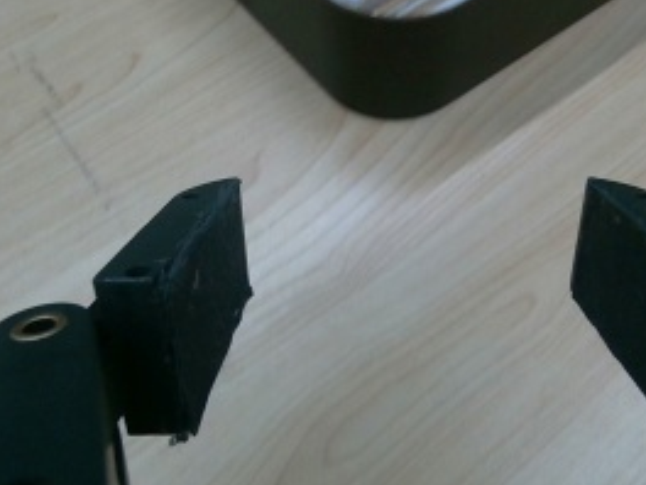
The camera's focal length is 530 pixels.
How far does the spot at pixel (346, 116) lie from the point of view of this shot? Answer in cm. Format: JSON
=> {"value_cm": 26.0}
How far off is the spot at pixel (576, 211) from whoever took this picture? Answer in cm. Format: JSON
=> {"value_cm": 22.8}
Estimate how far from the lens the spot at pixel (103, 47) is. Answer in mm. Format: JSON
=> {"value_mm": 294}
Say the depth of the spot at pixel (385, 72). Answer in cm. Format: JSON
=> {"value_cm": 23.1}
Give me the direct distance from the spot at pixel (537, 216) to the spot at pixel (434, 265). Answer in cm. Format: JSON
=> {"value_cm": 5.3}
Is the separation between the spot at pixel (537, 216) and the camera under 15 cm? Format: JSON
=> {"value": false}
